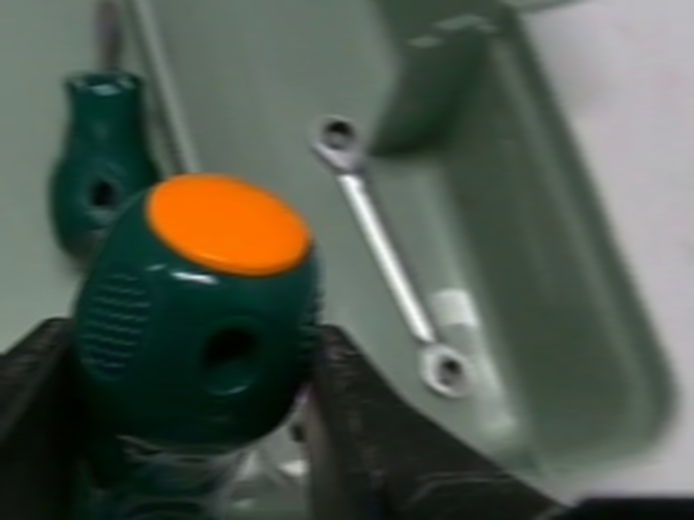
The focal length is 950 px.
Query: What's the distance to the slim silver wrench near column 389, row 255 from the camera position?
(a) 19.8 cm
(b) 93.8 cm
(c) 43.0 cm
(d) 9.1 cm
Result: c
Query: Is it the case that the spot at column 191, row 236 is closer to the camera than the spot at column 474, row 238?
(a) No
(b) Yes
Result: b
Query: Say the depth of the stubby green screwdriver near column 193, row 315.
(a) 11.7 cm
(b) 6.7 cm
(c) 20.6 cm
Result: a
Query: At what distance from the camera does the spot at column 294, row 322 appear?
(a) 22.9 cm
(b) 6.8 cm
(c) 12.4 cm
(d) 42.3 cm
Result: c
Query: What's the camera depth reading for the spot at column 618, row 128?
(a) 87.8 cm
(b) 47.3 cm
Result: b
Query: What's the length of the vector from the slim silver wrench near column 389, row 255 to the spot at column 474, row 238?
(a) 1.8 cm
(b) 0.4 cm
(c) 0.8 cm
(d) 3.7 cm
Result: d
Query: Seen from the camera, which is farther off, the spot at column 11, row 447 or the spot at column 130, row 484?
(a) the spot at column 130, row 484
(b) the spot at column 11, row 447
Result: a
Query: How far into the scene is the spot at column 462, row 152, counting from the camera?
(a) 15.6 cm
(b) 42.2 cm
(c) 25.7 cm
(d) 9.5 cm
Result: b
